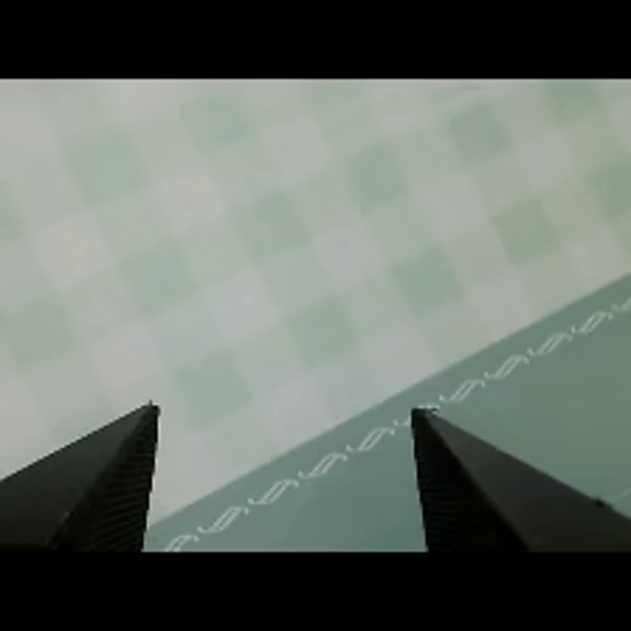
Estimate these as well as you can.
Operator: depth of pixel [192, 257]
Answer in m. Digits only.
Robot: 0.423
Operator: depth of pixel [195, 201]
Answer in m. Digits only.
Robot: 0.427
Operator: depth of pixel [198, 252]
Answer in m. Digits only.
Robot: 0.424
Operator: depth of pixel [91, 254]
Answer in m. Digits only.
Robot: 0.414
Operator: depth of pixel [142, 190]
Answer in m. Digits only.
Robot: 0.422
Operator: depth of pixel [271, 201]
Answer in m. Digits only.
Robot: 0.434
